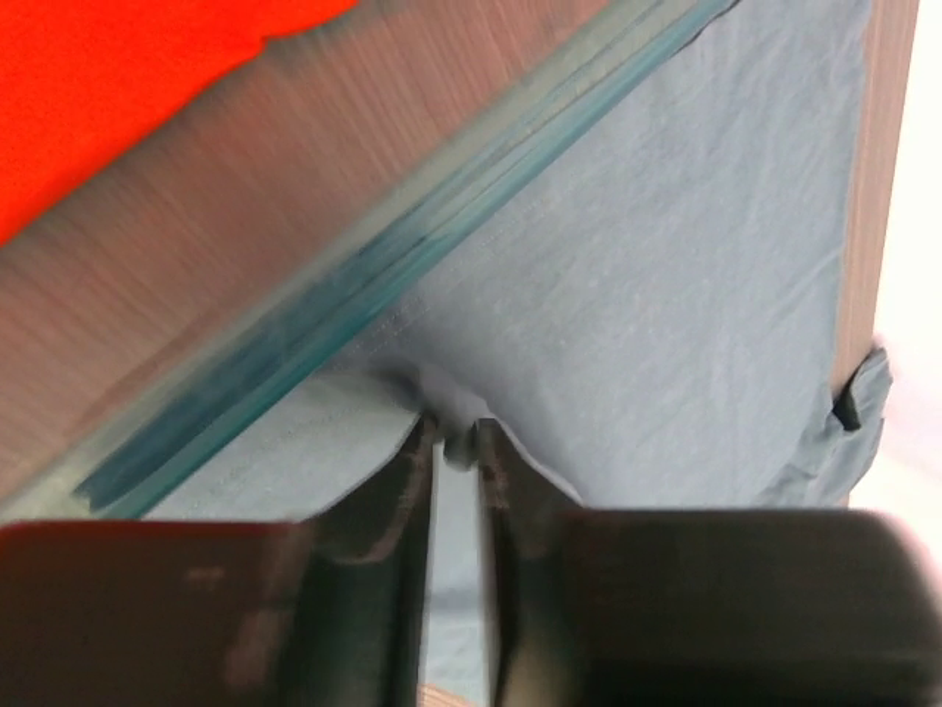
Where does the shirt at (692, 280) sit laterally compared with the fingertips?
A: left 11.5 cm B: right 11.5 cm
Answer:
B
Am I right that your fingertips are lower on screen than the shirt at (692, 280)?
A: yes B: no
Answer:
A
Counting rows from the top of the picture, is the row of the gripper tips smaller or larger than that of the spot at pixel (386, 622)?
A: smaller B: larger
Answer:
A
